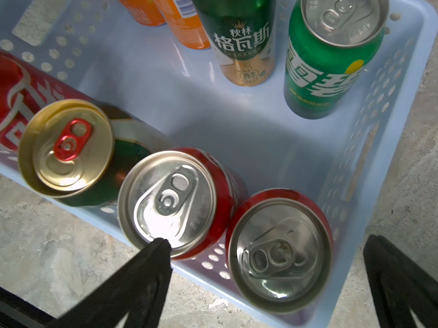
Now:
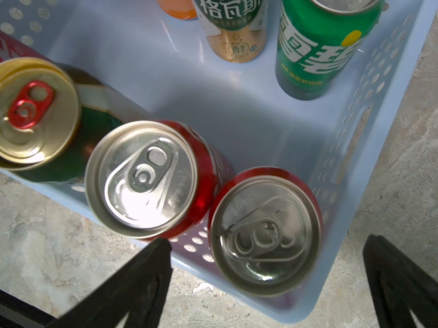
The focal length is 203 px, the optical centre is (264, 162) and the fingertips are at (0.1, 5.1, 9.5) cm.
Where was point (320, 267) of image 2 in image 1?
[332, 284]
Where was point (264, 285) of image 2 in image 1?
[278, 302]
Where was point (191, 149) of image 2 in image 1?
[210, 174]
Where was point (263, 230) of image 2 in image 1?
[277, 249]
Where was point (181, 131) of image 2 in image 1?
[200, 157]
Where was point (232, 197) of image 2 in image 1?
[248, 218]
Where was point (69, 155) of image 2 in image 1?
[103, 182]
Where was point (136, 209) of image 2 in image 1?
[160, 230]
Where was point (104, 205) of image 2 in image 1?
[133, 227]
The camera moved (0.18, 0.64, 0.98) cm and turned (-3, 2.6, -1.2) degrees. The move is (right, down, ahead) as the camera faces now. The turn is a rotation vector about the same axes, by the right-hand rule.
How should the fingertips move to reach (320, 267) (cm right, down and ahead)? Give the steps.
In image 1: (332, 284)
Lens distortion: small
Corrected for the turn = (332, 284) rotated by (3, -2.6, 1.2) degrees = (318, 270)
Shift in y = 270 - 267 = 3 px, too small to triangulate
Depth ≈ 13.5 cm
Right of the camera ≈ 3.7 cm
Down from the camera ≈ 6.5 cm
Offset = (right, down, depth) - fingertips = (3.7, 6.5, 13.5) - (0.1, 5.1, 9.5) = (3.6, 1.4, 4.0) cm
Between the fingers? no
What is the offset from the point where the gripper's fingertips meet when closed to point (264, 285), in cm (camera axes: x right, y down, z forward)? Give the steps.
In image 1: (278, 302)
Lens distortion: small
Corrected for the turn = (278, 302) rotated by (3, -2.6, 1.2) degrees = (266, 287)
Shift in x = 266 - 264 = 2 px, too small to triangulate
Depth ≈ 10.7 cm
Right of the camera ≈ 0.0 cm
Down from the camera ≈ 6.0 cm
Offset = (right, down, depth) - fingertips = (0.0, 6.0, 10.7) - (0.1, 5.1, 9.5) = (-0.1, 0.9, 1.2) cm
Between the fingers? maybe
